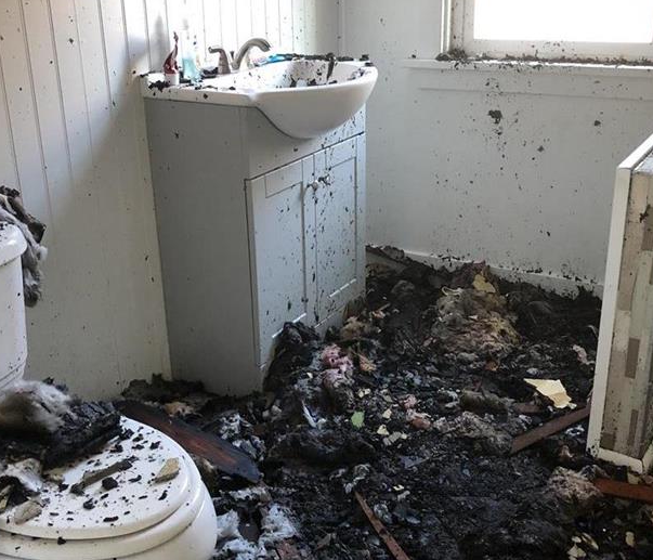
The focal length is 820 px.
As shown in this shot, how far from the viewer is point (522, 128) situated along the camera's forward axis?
10.1 feet

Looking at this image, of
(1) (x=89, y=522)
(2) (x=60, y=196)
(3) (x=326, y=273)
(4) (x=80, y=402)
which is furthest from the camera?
(3) (x=326, y=273)

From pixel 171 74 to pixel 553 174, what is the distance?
4.91ft

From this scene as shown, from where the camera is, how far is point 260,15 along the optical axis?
282 centimetres

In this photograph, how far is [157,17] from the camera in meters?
2.35

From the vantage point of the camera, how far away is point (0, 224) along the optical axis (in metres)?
1.65

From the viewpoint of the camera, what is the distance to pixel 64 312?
219 centimetres

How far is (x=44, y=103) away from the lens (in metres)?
2.01

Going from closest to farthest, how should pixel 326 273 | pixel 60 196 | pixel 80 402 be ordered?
1. pixel 80 402
2. pixel 60 196
3. pixel 326 273

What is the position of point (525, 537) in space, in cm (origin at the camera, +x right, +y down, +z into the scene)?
(47, 61, 193)

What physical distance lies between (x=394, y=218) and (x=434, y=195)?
21cm

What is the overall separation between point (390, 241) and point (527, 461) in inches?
56.7

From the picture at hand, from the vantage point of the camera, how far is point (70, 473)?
158cm

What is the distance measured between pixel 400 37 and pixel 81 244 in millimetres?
1615

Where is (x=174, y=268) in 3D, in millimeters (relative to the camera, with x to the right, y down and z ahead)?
(-469, -37, 2520)

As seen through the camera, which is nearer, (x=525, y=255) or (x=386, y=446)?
(x=386, y=446)

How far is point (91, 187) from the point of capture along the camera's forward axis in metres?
2.24

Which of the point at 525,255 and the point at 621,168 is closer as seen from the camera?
the point at 621,168

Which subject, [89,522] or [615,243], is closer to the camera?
[89,522]

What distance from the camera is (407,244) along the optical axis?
346cm

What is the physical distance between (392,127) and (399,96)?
0.41 feet

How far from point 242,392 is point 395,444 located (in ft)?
1.75

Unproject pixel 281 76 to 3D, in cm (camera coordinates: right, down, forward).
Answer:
(-15, -67, 272)
